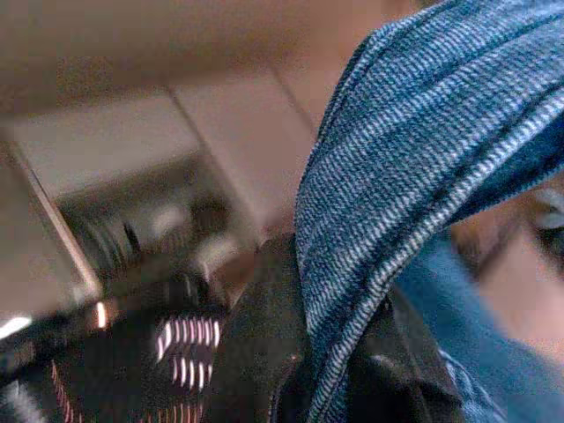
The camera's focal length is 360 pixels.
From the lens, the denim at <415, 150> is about 2.3 inches away.
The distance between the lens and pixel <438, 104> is 2.4 inches.
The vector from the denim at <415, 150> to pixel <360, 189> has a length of 0.4 inches.
